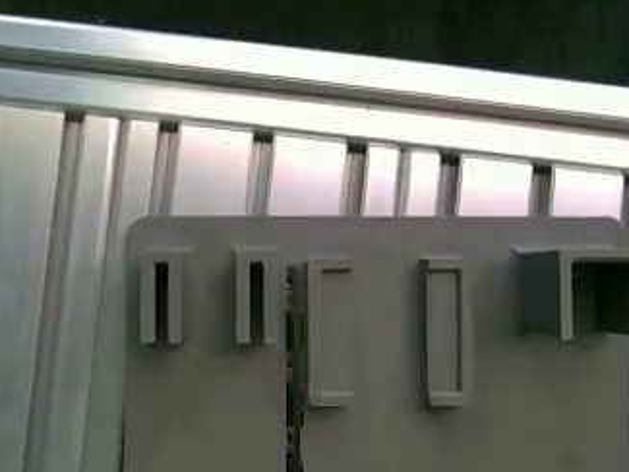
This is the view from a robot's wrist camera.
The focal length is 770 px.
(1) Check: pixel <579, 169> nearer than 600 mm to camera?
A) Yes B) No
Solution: A)
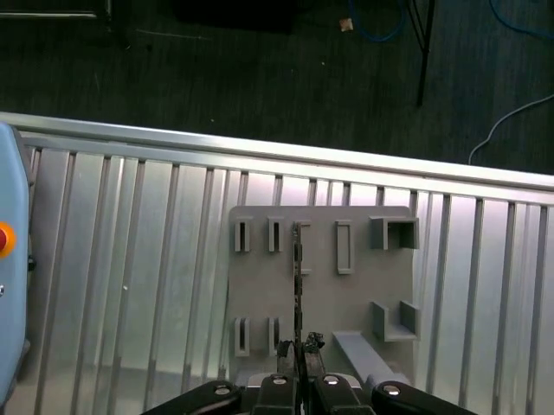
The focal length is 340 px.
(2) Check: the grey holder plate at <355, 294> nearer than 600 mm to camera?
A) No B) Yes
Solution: B)
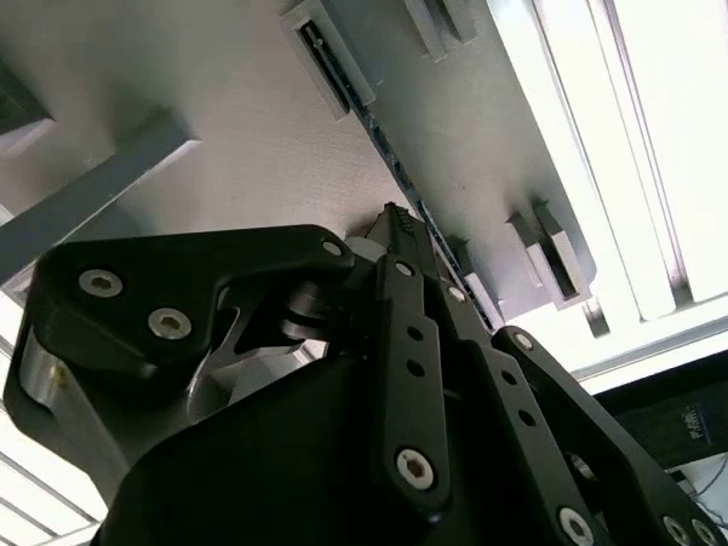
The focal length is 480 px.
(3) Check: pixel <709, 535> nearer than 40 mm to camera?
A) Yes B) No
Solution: B)
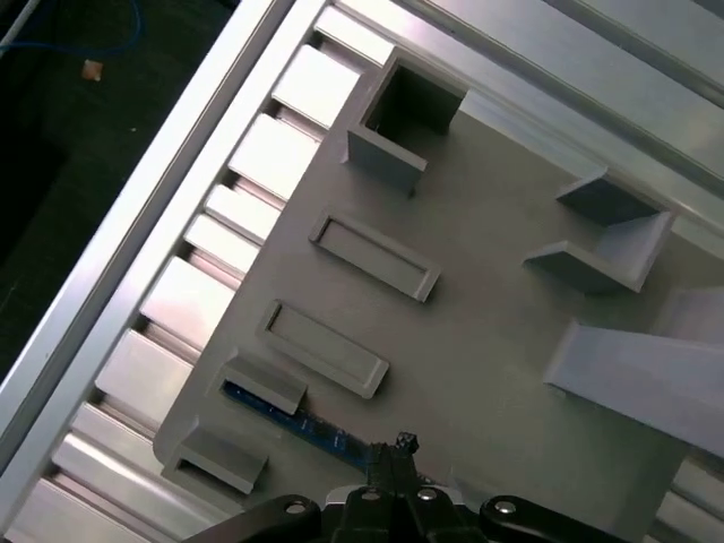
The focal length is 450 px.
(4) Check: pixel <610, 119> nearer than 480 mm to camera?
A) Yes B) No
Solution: A)
